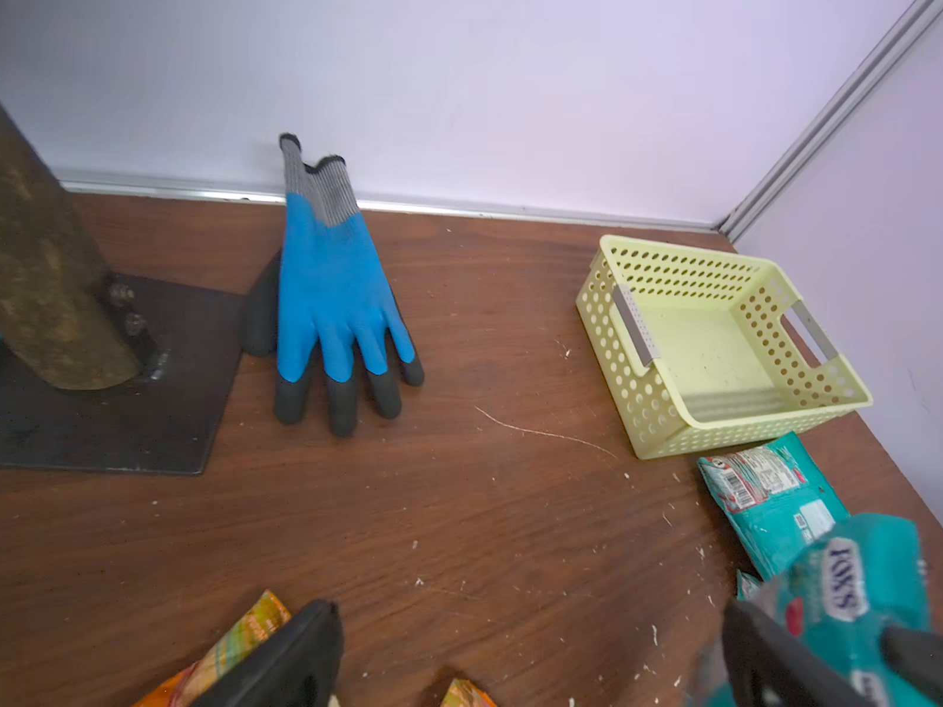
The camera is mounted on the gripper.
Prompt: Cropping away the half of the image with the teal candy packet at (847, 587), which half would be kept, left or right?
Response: left

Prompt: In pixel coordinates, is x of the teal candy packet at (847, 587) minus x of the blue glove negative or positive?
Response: positive

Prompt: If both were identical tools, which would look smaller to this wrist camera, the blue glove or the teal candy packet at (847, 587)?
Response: the blue glove

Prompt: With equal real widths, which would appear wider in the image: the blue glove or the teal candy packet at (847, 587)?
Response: the teal candy packet

